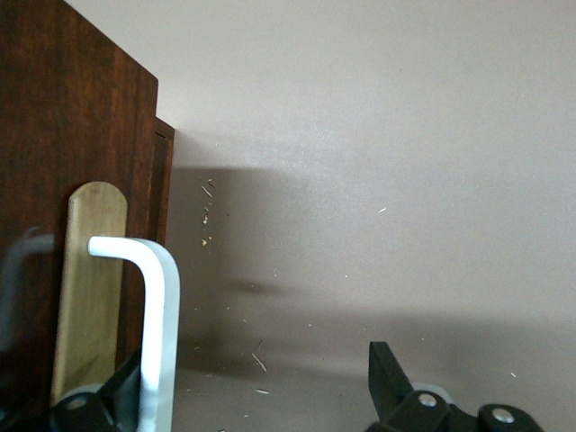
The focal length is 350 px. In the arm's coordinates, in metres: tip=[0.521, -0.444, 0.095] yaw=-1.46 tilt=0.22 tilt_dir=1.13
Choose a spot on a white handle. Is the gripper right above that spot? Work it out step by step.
White handle: pixel (155, 261)
Spot straight below the gripper: (303, 303)
Error right in the image: about -0.029 m
Error up in the image: about 0.047 m
Image right, in the arm's axes = (cos(yaw), sin(yaw)) = (cos(-1.46), sin(-1.46)) = (0.111, -0.994)
Image up, in the arm's axes = (-sin(yaw), cos(yaw)) = (0.994, 0.111)
Move = error right * image right + error up * image up = -0.029 * (0.111, -0.994) + 0.047 * (0.994, 0.111) = (0.043, 0.034) m
Target = tip + move = (0.521, -0.444) + (0.043, 0.034) = (0.564, -0.410) m
Distance to move = sqrt(0.043^2 + 0.034^2) = 0.055 m
Lined up (within 0.02 m)? 0.055 >= 0.02, so no
